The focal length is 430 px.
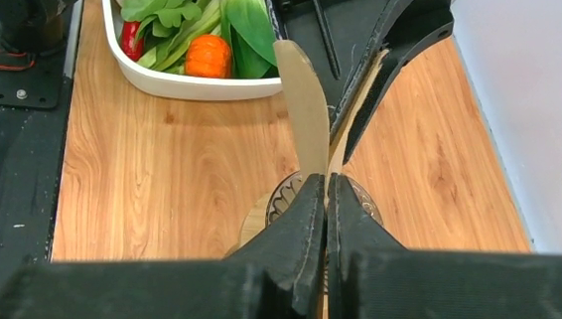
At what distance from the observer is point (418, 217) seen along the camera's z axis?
64.5 cm

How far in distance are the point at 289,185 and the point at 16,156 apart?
1.044 feet

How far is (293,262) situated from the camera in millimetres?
77

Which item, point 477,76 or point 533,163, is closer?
point 533,163

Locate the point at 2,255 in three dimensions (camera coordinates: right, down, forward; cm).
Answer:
(-26.9, 9.3, 44.8)

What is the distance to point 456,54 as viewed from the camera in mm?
875

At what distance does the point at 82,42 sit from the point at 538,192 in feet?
2.48

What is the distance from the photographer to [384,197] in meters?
0.64

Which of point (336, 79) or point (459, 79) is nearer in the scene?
point (336, 79)

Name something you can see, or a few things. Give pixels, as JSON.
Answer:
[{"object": "paper", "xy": [306, 114]}]

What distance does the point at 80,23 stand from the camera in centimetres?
59.6

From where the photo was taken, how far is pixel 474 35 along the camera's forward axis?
0.86 metres

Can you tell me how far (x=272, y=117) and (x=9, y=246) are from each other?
345 millimetres

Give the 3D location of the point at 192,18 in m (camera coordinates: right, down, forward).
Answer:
(-0.114, -0.184, 0.561)

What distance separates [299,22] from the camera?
209mm

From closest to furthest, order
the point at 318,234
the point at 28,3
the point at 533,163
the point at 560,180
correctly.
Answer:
the point at 318,234 < the point at 28,3 < the point at 560,180 < the point at 533,163

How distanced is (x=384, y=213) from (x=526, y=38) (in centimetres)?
44.7

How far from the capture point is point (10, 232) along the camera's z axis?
45.9 centimetres
